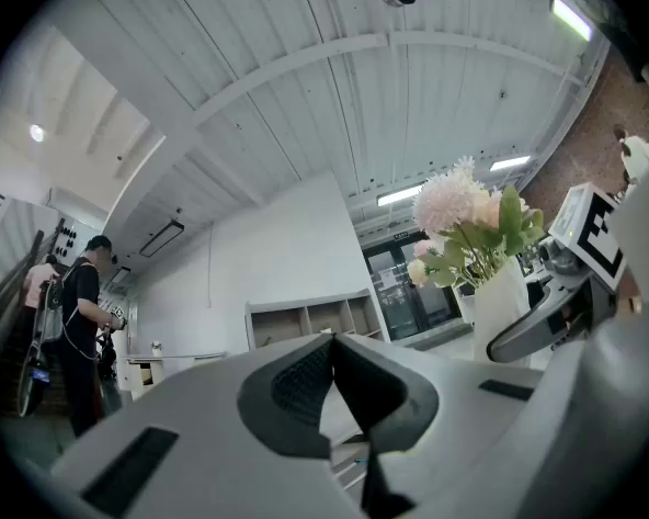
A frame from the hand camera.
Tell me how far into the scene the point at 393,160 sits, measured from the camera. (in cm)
About 202.6 centimeters from the camera.

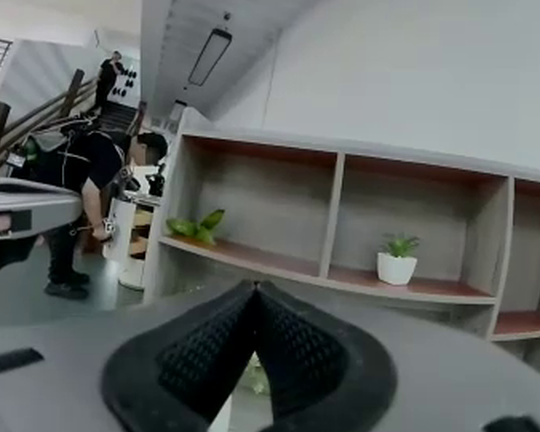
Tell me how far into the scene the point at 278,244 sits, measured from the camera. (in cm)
About 53.4 centimeters from the camera.

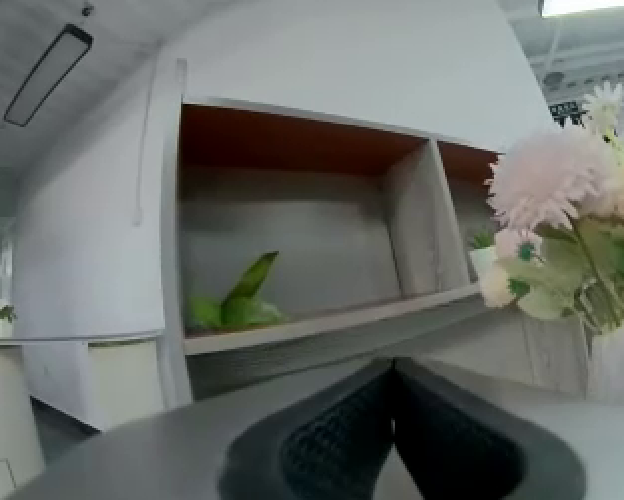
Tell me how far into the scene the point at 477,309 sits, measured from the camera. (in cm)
About 49.9 centimeters from the camera.

